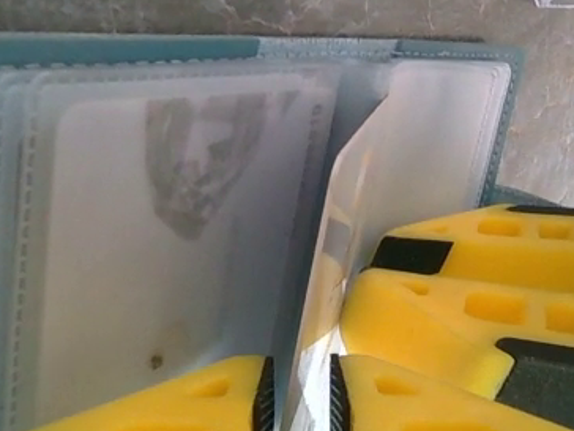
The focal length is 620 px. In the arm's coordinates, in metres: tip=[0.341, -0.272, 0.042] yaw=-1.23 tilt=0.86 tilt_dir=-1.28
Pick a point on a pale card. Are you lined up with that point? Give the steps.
Pale card: pixel (177, 231)
Where the gripper would land if lowered vertically: (197, 312)
Error right in the picture ≈ -0.001 m
Error up in the picture ≈ 0.017 m
Picture right, in the arm's axes = (cos(yaw), sin(yaw)) = (cos(-1.23), sin(-1.23)) = (0.334, -0.942)
Picture up, in the arm's axes = (-sin(yaw), cos(yaw)) = (0.942, 0.334)
Move = error right * picture right + error up * picture up = -0.001 * (0.334, -0.942) + 0.017 * (0.942, 0.334) = (0.016, 0.007) m
Goal = tip + move = (0.341, -0.272) + (0.016, 0.007) = (0.357, -0.265) m
Length of the move = sqrt(0.016^2 + 0.007^2) = 0.017 m
Lined up (within 0.02 m)? 0.017 < 0.02, so yes
